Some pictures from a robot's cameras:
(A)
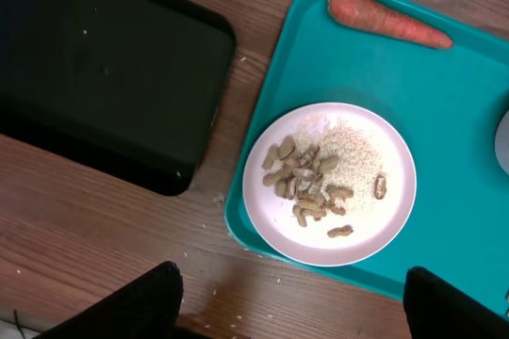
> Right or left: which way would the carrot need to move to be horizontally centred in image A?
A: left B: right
A
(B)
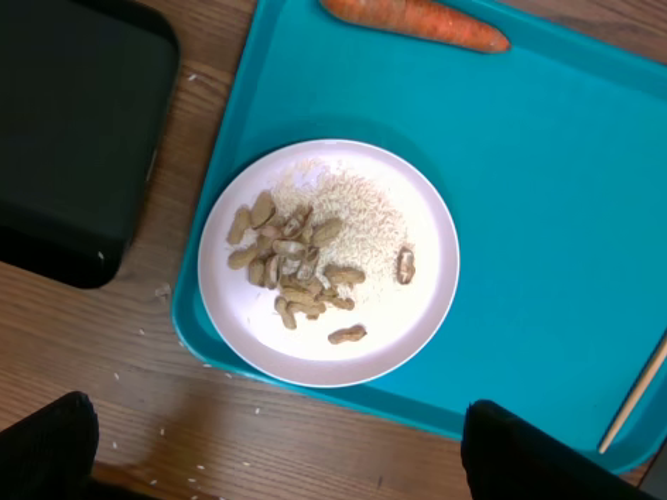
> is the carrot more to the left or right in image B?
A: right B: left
A
